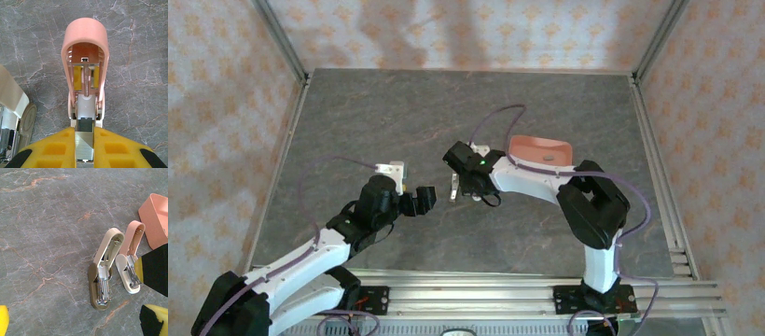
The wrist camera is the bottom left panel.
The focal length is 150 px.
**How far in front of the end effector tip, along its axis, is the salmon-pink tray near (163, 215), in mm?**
That'd be 328 mm.

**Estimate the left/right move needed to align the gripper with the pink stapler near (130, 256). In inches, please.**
Estimate: 3.7 in to the right.

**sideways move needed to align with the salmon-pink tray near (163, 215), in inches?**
9.2 in to the right.

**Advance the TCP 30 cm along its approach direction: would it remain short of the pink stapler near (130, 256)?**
No

